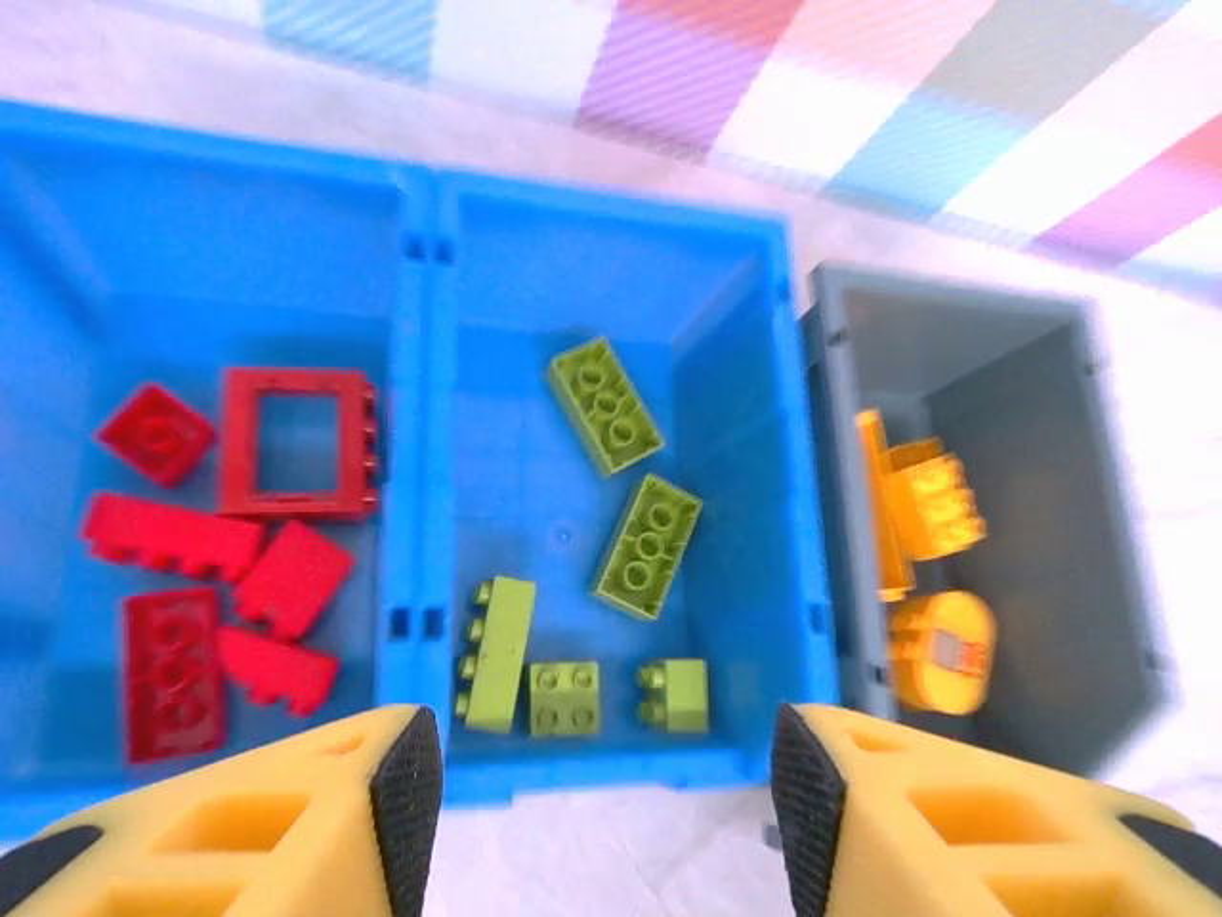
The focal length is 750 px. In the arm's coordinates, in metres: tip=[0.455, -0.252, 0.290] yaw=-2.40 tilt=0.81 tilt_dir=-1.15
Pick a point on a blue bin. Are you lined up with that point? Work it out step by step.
Blue bin: pixel (424, 383)
Spot straight below the gripper: (415, 712)
Gap right in the image ≈ -0.014 m
Gap up in the image ≈ 0.111 m
Image right, in the arm's axes = (cos(yaw), sin(yaw)) = (cos(-2.40), sin(-2.40)) = (-0.737, -0.675)
Image up, in the arm's axes = (-sin(yaw), cos(yaw)) = (0.675, -0.737)
Move = gap right × image right + gap up × image up = -0.014 × (-0.737, -0.675) + 0.111 × (0.675, -0.737) = (0.085, -0.072) m
Goal = tip + move = (0.455, -0.252) + (0.085, -0.072) = (0.540, -0.324) m
Length of the move = √(0.085² + (-0.072)²) = 0.111 m
Lined up (within 0.02 m)? 0.111 ≥ 0.02, so no
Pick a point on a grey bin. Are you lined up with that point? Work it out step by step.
Grey bin: pixel (1032, 440)
Spot straight below the gripper: (415, 712)
Gap right in the image ≈ 0.289 m
Gap up in the image ≈ 0.129 m
Image right, in the arm's axes = (cos(yaw), sin(yaw)) = (cos(-2.40), sin(-2.40)) = (-0.737, -0.675)
Image up, in the arm's axes = (-sin(yaw), cos(yaw)) = (0.675, -0.737)
Move = gap right × image right + gap up × image up = 0.289 × (-0.737, -0.675) + 0.129 × (0.675, -0.737) = (-0.126, -0.290) m
Goal = tip + move = (0.455, -0.252) + (-0.126, -0.290) = (0.329, -0.542) m
Length of the move = √((-0.126)² + (-0.290)²) = 0.316 m
Lined up (within 0.02 m)? 0.316 ≥ 0.02, so no
